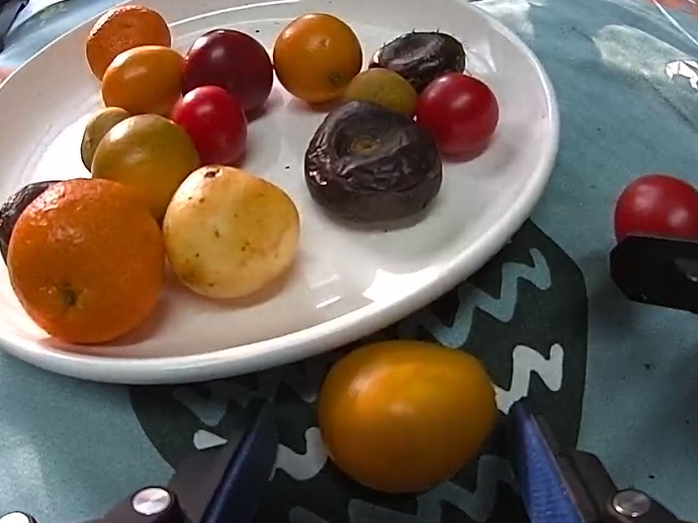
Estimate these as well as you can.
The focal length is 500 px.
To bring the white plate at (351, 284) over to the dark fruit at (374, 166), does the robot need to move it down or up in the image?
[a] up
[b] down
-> a
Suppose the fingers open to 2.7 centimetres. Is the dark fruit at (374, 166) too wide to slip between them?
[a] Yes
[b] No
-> a
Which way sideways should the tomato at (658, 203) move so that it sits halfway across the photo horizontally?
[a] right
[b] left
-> b
